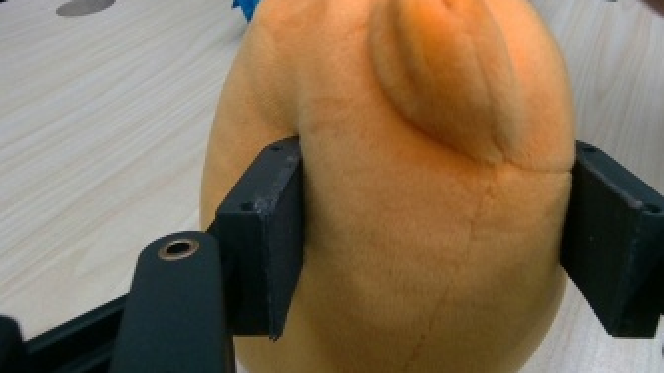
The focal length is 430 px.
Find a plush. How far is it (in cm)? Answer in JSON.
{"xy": [399, 62], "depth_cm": 7.4}
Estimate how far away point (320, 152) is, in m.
0.080
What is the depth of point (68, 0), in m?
0.417
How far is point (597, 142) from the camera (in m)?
0.244
